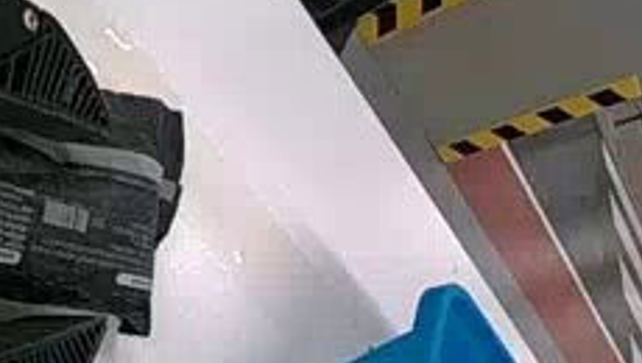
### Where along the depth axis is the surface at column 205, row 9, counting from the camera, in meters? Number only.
0.322

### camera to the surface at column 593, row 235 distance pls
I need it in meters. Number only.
4.402

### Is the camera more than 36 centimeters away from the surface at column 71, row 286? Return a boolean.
false

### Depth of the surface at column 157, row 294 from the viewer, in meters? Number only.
0.238

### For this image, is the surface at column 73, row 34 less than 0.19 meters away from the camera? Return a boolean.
false

